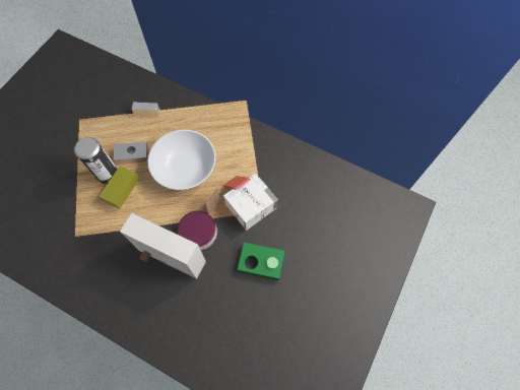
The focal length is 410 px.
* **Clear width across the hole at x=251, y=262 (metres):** 0.030
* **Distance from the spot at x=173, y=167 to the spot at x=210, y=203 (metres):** 0.156
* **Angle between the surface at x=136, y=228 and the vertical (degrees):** 90
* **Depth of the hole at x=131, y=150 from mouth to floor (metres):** 0.020
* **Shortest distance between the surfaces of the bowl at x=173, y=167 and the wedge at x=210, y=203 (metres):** 0.034
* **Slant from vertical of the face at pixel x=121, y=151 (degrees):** 89
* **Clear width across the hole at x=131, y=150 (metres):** 0.022
